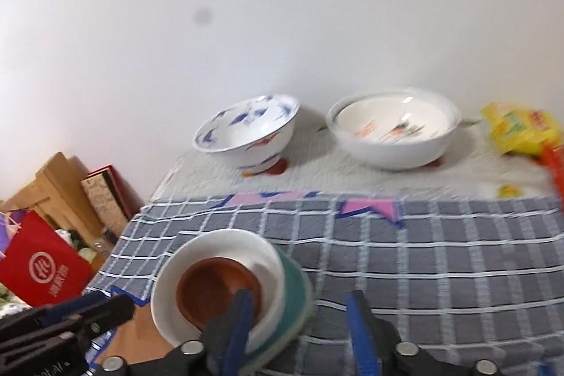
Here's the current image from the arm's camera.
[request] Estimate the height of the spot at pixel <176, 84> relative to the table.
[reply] It's 5.9 in up.
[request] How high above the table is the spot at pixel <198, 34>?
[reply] Its height is 9.2 in.
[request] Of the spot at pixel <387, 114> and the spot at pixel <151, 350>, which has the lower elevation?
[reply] It's the spot at pixel <151, 350>.
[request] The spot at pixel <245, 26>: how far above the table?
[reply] Its height is 8.6 in.
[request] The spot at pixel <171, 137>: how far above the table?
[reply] It's 1.3 in up.
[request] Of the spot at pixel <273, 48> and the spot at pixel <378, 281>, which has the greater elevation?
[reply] The spot at pixel <273, 48> is higher.
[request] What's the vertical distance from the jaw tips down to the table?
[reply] The drop is 4.8 in.
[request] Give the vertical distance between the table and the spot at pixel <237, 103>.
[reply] Its height is 3.0 in.
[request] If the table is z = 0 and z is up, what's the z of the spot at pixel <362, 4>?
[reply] It's 8.7 in up.
